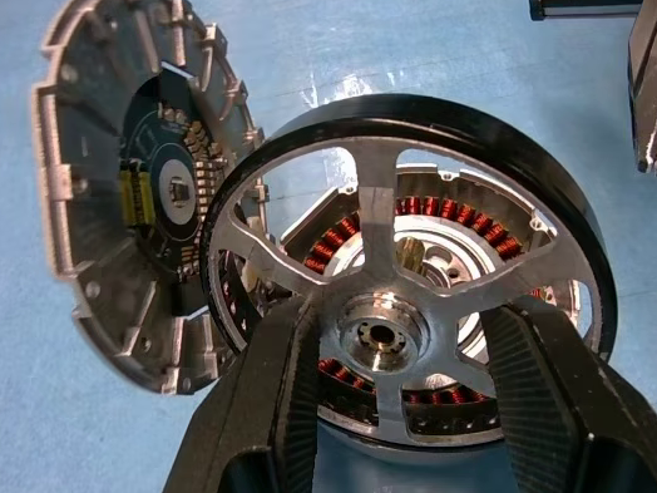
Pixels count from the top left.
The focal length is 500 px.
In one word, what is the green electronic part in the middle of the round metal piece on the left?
Board

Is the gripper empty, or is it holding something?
The gripper is holding something.

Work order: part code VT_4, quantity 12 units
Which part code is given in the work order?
The part code is VT_4.

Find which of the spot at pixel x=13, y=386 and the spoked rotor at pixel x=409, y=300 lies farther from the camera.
the spot at pixel x=13, y=386

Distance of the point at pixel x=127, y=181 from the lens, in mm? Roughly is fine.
102 millimetres

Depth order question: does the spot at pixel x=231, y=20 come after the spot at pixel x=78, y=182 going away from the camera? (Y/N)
Y

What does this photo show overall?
A black two-fingered gripper is holding a spoked metal wheel with a dark rim over a light blue surface. Behind the wheel is a motor part with a ring of copper windings, and to the left stands a round metal cover with a circuit board inside.

